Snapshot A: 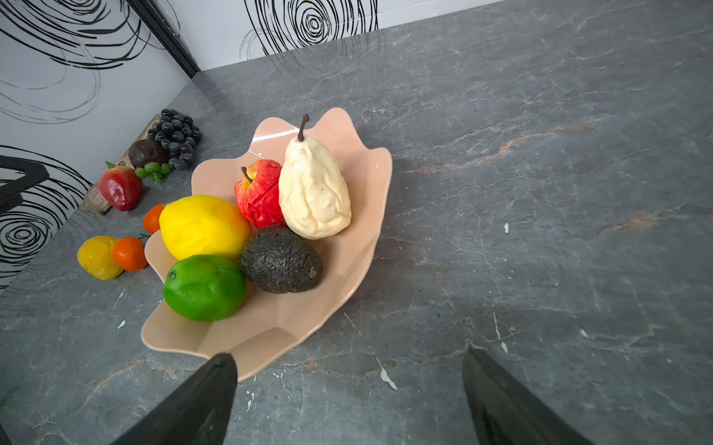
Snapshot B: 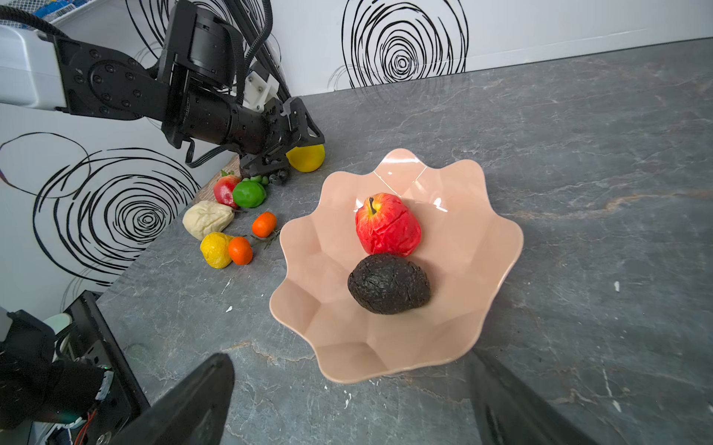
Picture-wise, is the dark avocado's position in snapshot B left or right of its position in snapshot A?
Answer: right
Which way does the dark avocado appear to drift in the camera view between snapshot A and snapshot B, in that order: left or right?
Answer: right
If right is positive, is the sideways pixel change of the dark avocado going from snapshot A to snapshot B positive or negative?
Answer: positive
